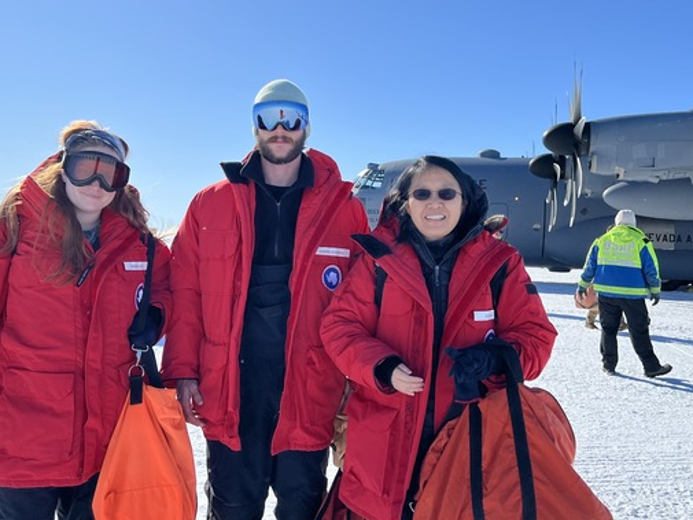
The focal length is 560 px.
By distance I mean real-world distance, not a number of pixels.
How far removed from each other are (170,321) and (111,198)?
0.54 metres

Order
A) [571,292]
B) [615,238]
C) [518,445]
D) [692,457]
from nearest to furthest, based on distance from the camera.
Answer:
[518,445] < [692,457] < [615,238] < [571,292]

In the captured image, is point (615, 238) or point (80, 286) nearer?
point (80, 286)

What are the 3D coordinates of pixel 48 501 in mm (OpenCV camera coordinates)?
(-1022, 823, 1977)

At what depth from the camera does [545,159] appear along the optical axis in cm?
1287

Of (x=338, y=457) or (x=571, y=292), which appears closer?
(x=338, y=457)

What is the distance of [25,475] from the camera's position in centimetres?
190

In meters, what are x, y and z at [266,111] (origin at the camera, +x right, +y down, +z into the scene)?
(-0.33, -0.62, 2.31)

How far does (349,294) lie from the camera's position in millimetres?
2090

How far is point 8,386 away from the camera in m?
1.92

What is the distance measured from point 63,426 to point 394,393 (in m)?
1.13

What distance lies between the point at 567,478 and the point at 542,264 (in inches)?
519

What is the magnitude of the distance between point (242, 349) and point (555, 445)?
1168 millimetres

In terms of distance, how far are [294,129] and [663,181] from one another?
10.5 metres

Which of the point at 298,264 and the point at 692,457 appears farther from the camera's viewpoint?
the point at 692,457

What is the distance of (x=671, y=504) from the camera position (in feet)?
10.0

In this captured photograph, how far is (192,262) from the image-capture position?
228 centimetres

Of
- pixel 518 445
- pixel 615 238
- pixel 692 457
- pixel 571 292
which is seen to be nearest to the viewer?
pixel 518 445

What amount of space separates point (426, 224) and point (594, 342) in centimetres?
607

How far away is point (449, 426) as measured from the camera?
76.2 inches

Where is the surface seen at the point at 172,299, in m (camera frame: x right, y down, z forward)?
(-0.71, 0.16, 2.28)

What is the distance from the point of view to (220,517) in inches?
87.1

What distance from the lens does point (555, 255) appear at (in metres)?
13.3
